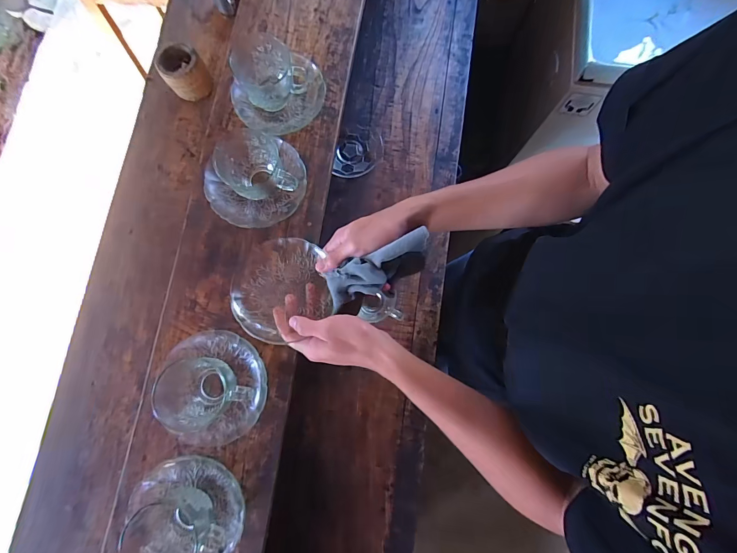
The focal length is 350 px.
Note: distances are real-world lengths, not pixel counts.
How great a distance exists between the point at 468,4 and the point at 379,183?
44.7 centimetres

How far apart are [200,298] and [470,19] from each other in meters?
0.772

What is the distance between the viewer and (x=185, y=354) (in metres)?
0.439

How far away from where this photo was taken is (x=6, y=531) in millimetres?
1423

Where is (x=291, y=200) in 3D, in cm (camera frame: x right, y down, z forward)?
(-11.0, -10.9, 50.0)

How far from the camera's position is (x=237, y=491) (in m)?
0.438

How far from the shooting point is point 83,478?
58.8 cm

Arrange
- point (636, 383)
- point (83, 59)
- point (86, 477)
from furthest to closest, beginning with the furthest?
point (83, 59)
point (86, 477)
point (636, 383)

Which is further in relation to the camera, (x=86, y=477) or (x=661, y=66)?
(x=86, y=477)

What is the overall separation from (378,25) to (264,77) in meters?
0.356

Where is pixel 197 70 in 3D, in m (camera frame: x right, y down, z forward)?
(-0.324, -0.390, 0.661)

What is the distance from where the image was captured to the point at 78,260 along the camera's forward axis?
5.562ft

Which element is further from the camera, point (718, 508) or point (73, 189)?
point (73, 189)

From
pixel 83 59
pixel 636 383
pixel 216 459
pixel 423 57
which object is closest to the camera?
pixel 636 383

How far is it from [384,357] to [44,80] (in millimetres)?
2402

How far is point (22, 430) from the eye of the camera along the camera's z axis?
1548mm

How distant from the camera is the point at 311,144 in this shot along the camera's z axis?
1.728 feet

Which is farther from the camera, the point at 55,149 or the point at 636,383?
the point at 55,149

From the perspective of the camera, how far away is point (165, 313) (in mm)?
478

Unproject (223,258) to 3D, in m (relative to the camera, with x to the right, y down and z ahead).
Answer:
(-0.208, -0.025, 0.499)

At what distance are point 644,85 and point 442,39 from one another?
1.689 ft

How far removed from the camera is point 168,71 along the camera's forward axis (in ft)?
2.101

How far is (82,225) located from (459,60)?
188.5 centimetres
